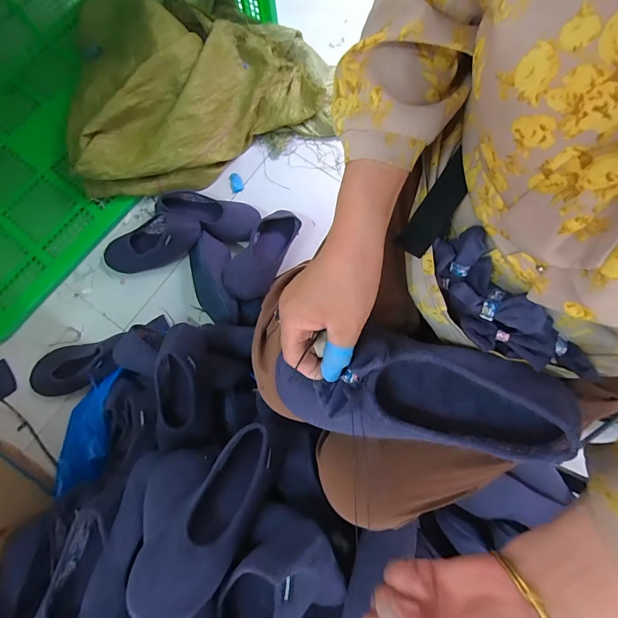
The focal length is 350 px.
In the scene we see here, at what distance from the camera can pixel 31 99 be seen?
3.205 feet

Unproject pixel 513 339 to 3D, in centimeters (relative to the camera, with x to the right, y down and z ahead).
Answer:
(17.6, 2.5, 29.9)

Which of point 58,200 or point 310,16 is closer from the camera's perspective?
point 58,200

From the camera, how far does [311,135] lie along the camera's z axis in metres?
0.89

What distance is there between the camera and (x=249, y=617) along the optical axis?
0.47 meters

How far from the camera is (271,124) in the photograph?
893 millimetres

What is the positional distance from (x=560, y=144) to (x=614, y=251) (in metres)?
0.06

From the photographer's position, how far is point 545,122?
0.18m

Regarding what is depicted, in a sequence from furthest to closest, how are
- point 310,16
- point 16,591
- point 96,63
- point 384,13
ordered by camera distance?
point 310,16 > point 96,63 > point 16,591 > point 384,13

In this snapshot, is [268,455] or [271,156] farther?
[271,156]

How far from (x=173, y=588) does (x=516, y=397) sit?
0.43m

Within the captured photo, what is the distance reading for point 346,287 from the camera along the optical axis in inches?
9.80

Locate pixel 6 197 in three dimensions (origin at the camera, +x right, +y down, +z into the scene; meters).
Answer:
(-0.763, -0.288, 0.886)

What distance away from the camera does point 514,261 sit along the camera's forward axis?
0.886 feet

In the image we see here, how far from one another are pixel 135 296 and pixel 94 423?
28.5 cm

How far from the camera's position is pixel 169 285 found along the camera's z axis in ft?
2.80

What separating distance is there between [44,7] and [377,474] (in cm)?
135.2

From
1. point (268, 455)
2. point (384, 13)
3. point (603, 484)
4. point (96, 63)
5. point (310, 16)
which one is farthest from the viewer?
point (310, 16)

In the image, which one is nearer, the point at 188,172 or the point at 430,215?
the point at 430,215

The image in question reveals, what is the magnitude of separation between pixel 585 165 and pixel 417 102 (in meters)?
0.14

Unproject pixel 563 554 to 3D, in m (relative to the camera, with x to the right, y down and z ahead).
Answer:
(0.175, 0.166, 0.250)

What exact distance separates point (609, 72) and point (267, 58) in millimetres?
891

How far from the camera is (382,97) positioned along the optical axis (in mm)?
246
